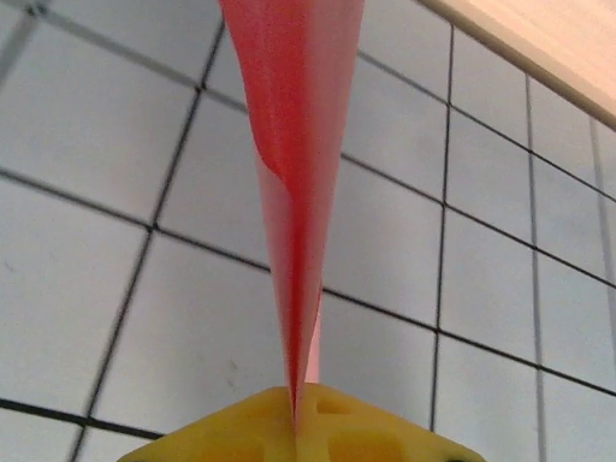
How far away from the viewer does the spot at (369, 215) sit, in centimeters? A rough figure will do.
Approximately 33 cm.

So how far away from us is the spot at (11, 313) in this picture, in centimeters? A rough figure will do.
Roughly 21 cm from the viewpoint.

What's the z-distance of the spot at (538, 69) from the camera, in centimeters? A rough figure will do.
52 cm, roughly.

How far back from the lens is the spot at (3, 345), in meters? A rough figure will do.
Depth: 0.20 m.

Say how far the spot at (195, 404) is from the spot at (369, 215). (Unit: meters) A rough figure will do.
Straight line: 0.17 m.

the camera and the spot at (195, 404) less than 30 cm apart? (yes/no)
yes

